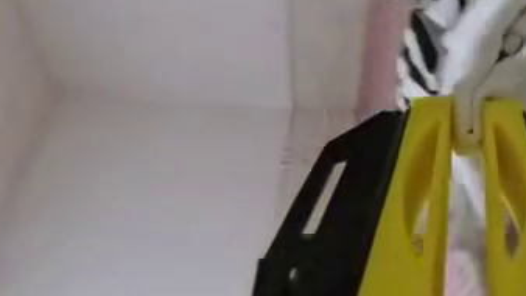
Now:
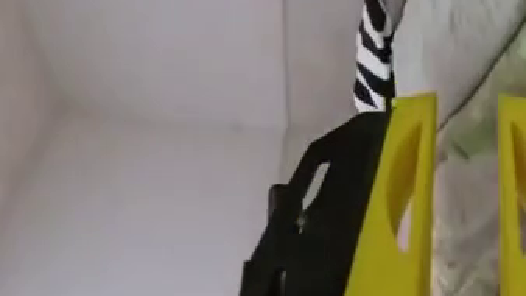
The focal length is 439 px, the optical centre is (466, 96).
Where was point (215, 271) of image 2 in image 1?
[224, 263]
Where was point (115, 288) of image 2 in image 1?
[123, 285]
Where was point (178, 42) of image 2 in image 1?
[176, 26]
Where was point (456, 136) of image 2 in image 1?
out of view
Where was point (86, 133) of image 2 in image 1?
[83, 121]
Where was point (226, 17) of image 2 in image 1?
[226, 0]
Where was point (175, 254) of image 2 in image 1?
[181, 246]
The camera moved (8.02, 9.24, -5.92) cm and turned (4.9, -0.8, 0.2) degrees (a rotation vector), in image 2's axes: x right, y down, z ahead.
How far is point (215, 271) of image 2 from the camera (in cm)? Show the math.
In image 1: (224, 263)
Lens distortion: too large to triangulate
Depth ≈ 163.1 cm
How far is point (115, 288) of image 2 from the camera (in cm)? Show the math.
In image 1: (123, 285)
Lens distortion: too large to triangulate
Depth ≈ 143.1 cm
